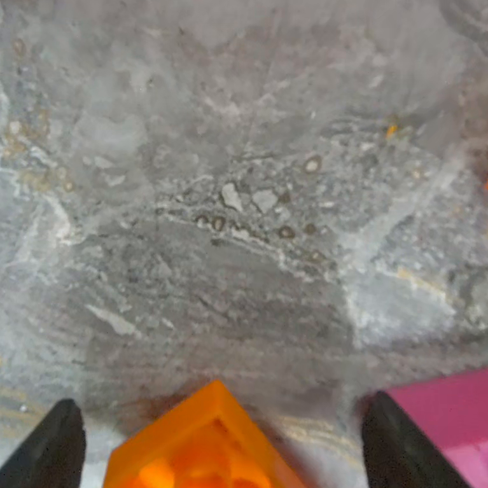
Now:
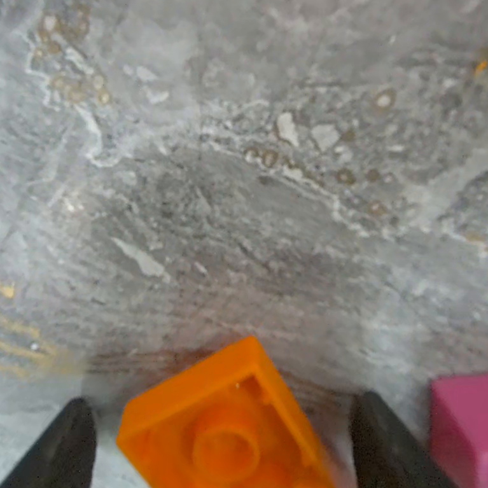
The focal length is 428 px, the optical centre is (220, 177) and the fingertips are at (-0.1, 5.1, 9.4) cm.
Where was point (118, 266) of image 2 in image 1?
[93, 329]
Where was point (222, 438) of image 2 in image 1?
[198, 475]
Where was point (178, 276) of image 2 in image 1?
[148, 332]
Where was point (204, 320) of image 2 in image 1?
[175, 368]
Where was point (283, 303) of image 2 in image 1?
[244, 346]
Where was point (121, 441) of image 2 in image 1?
[107, 487]
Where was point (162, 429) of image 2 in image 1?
[144, 472]
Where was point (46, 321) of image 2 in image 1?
[32, 384]
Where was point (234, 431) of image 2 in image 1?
[208, 468]
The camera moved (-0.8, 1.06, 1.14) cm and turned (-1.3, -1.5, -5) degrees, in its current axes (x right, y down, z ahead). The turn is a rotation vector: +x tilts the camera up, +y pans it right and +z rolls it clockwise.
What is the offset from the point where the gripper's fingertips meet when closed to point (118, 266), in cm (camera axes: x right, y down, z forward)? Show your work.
In image 1: (93, 329)
Lens distortion: small, but non-square pixels can throw off triangulation
Estimated depth ≈ 8.8 cm
Right of the camera = (x − centre x) × depth ÷ focal length = (118 − 220) × 8.8 ÷ 428 = -2.1 cm
Down from the camera = (y − centre y) × depth ÷ focal length = (266 − 177) × 8.8 ÷ 428 = 1.8 cm
From the fingertips = (right, down, depth) − fingertips = (-2.1, 1.8, 8.8) − (-0.1, 5.1, 9.4) = (-2.0, -3.3, -0.6) cm
Between the fingers? no
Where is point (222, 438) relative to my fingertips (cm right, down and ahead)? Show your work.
In image 1: (198, 475)
Lens distortion: small, but non-square pixels can throw off triangulation
Estimated depth ≈ 8.7 cm
Right of the camera ≈ 0.0 cm
Down from the camera ≈ 4.9 cm
From the fingertips = (right, down, depth) − fingertips = (0.0, 4.9, 8.7) − (-0.1, 5.1, 9.4) = (0.1, -0.2, -0.7) cm
Between the fingers? yes
